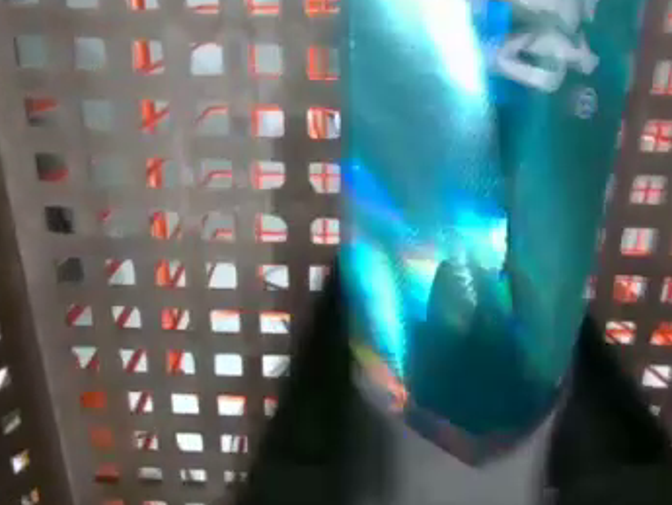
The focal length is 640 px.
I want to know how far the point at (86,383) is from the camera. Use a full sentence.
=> In camera coordinates, the point at (86,383) has a depth of 6.2in.
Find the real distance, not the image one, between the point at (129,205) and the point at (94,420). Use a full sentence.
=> The Euclidean distance from the point at (129,205) to the point at (94,420) measures 2.2in.
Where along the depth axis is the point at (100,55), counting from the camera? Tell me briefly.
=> The camera is separated from the point at (100,55) by 5.1in.
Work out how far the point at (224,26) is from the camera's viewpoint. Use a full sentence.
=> Relative to the camera, the point at (224,26) sits at a depth of 4.9in.
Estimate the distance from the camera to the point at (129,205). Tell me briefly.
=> The point at (129,205) lies at roughly 5.5in from the camera.
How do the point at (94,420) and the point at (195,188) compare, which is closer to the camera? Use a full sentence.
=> Of the point at (94,420) and the point at (195,188), the one in front from the camera's view is the point at (195,188).
